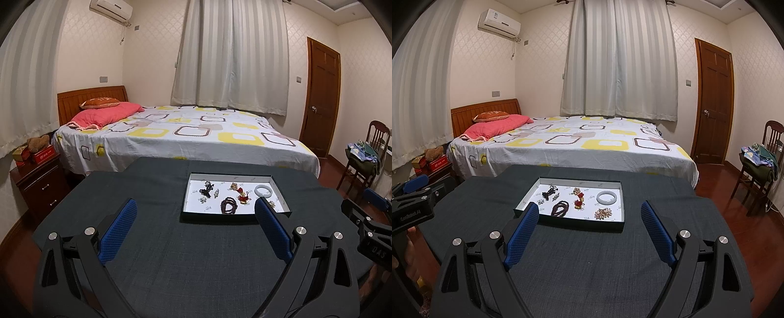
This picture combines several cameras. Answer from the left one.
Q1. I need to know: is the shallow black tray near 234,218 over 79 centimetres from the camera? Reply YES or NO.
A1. NO

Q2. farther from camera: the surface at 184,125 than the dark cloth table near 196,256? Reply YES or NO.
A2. YES

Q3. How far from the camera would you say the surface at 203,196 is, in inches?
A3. 18.9 inches, roughly.

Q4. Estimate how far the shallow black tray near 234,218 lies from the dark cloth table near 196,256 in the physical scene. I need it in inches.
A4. ~5.8 inches

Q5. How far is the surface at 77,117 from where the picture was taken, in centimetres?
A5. Looks like 106.2 centimetres.

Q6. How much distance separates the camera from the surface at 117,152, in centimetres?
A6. Approximately 82.8 centimetres.

